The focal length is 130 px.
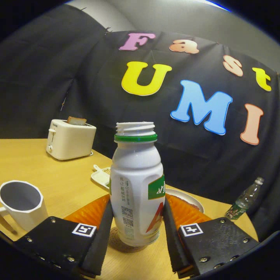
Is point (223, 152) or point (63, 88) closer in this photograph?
point (223, 152)

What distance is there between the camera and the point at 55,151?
1.457 feet

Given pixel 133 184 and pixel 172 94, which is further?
pixel 172 94

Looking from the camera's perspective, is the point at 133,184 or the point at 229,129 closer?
the point at 133,184

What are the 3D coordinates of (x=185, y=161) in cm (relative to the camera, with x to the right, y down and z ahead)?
(26.2, 13.9, 69.5)

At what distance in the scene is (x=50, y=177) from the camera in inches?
12.20

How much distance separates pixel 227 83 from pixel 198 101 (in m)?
0.28

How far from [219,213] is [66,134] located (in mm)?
700

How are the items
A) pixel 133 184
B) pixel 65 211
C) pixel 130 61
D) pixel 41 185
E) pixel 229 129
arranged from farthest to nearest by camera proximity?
pixel 130 61 > pixel 229 129 > pixel 41 185 > pixel 65 211 > pixel 133 184

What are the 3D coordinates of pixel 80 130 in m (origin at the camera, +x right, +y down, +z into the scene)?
(-0.266, -0.051, 0.525)

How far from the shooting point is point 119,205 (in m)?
0.10

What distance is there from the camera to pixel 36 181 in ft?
0.83

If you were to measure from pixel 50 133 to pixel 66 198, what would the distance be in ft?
1.18

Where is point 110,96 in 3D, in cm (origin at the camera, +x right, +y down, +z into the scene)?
(-20.9, -35.5, 83.5)

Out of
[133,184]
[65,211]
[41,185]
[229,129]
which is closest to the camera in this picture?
[133,184]

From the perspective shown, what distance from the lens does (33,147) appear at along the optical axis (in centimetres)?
46.7

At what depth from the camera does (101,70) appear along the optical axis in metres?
0.86

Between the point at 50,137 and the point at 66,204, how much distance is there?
0.37 m

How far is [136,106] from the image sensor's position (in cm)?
78.2

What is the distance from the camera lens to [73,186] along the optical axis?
0.32 metres

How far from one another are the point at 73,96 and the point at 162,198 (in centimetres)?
110.0

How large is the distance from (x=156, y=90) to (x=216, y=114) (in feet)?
1.32

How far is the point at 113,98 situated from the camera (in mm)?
828
